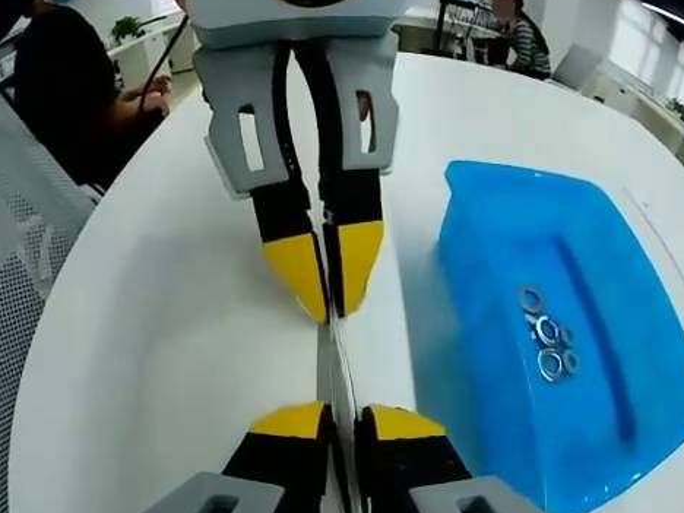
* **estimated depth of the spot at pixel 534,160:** 0.26 m
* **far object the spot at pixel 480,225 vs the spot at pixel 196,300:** the spot at pixel 196,300
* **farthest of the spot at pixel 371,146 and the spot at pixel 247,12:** the spot at pixel 371,146
